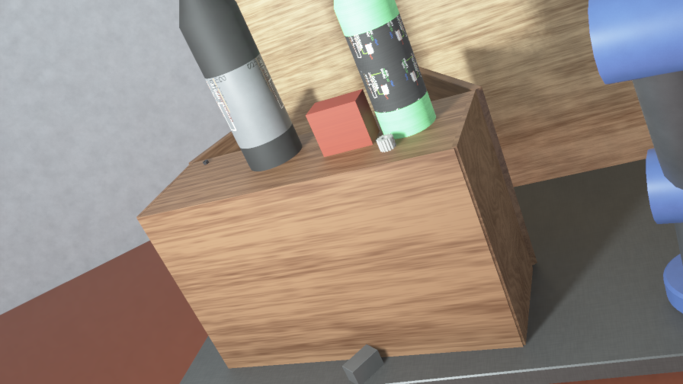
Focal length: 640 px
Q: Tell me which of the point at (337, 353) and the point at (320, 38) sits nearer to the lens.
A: point at (337, 353)
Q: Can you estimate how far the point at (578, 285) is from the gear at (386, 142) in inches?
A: 15.1
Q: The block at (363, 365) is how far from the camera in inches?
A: 37.5
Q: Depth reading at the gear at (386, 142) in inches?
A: 32.8
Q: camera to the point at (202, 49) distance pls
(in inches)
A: 34.6
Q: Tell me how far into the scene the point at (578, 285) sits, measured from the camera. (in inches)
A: 37.8
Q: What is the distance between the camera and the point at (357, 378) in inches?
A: 37.3
